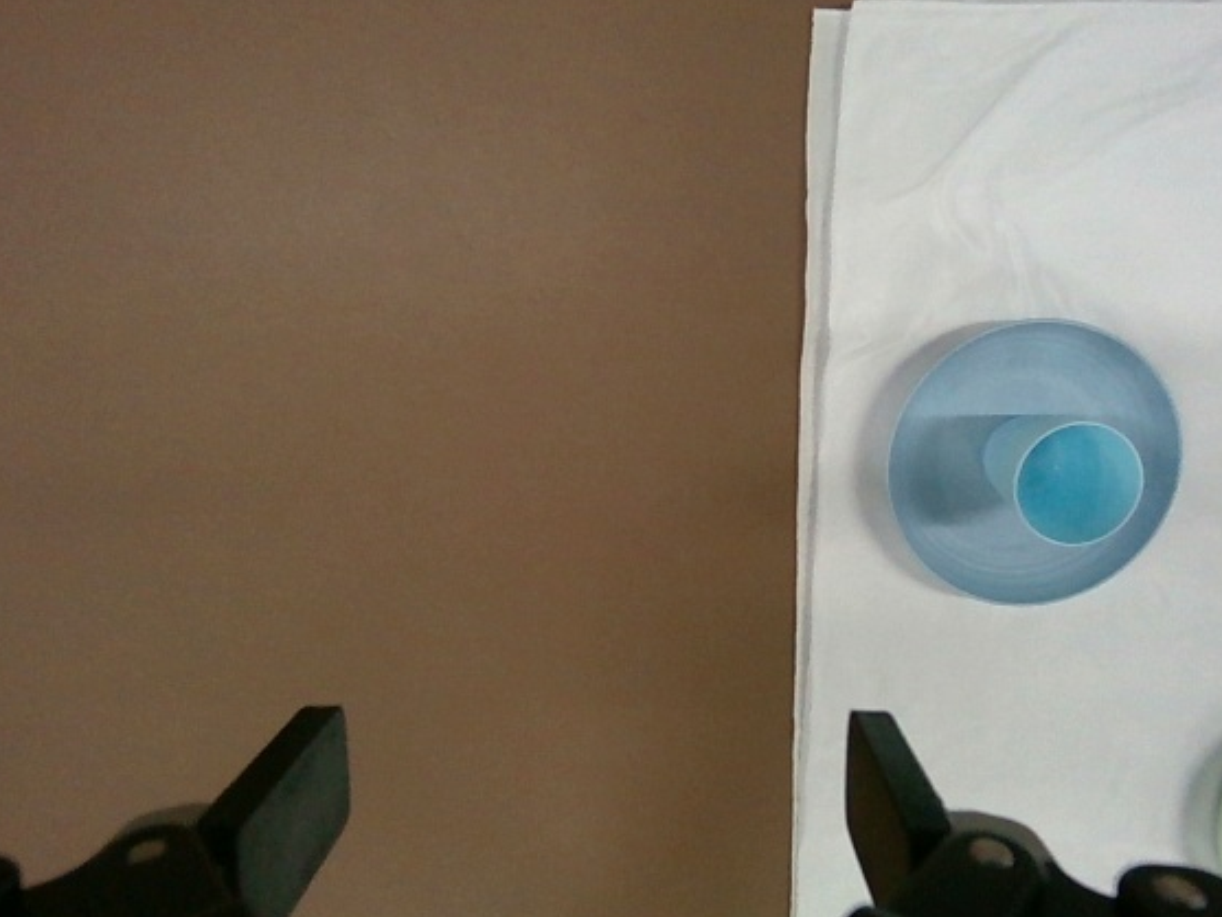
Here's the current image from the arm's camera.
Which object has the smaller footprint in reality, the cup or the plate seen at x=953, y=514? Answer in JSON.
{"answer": "cup"}
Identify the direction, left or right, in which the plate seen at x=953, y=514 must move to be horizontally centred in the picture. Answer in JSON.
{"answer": "left"}
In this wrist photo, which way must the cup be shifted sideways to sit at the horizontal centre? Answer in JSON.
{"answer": "left"}
